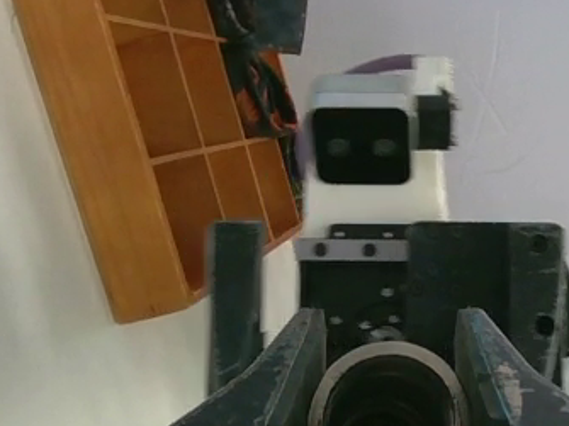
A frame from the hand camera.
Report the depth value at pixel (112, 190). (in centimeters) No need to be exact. 44
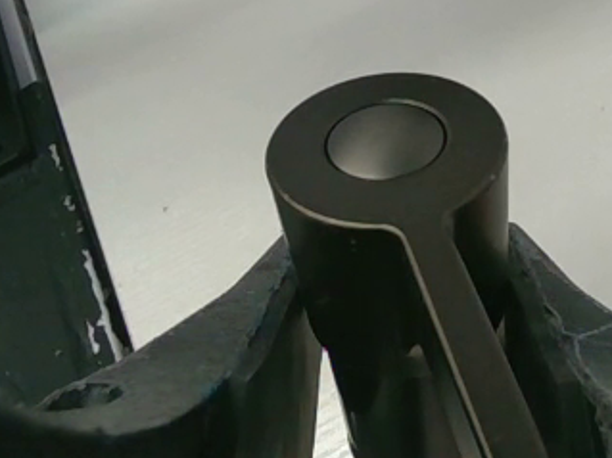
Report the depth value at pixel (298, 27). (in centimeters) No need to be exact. 42
